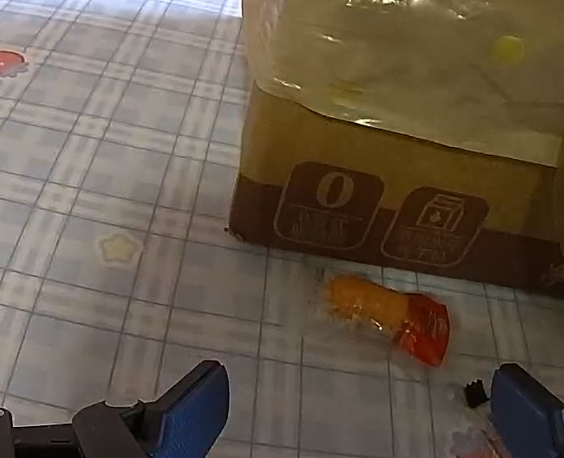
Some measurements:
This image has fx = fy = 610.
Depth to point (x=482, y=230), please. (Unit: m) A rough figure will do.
Estimated at 0.24 meters.
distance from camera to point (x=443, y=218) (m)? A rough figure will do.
0.23 meters, roughly.
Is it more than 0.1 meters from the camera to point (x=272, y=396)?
yes
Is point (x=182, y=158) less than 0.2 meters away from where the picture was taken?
no
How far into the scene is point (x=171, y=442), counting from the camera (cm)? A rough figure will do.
Looks like 10 centimeters.
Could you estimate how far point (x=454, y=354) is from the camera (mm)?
Depth: 242 millimeters.
